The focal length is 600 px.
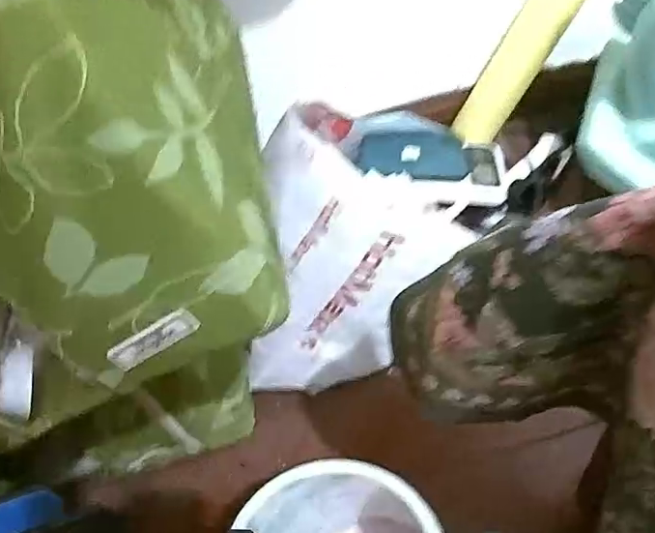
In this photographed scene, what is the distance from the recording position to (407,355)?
387 millimetres

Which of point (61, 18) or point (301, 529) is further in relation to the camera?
point (301, 529)

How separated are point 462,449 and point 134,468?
409mm

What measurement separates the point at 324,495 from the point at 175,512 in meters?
0.279

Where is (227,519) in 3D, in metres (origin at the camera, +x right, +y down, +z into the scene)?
(-0.124, 0.299, 0.663)

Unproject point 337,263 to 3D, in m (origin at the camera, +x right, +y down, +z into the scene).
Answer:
(0.010, -0.003, 0.610)

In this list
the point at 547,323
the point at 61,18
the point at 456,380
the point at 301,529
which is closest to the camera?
the point at 61,18

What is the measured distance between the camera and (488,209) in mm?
751

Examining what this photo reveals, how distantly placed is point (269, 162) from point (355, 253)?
0.437 ft

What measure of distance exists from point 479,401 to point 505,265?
4.56 inches

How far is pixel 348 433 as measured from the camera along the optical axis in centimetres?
68.3

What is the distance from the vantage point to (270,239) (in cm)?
38.7

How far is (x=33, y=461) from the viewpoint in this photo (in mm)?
664

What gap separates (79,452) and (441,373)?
1.660ft

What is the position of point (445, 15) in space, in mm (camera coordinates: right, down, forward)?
(150, -342, 742)

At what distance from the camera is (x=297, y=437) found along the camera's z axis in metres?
0.698

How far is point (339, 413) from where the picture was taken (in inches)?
27.55

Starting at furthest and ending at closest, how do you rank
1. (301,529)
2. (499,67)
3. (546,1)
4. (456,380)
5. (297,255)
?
(499,67) → (546,1) → (297,255) → (301,529) → (456,380)

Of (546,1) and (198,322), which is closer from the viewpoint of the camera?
(198,322)

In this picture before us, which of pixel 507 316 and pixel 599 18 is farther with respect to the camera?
pixel 599 18

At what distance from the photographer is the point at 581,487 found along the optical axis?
51.5 centimetres

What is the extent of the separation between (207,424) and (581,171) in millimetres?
601

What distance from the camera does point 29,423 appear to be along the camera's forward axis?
409 millimetres
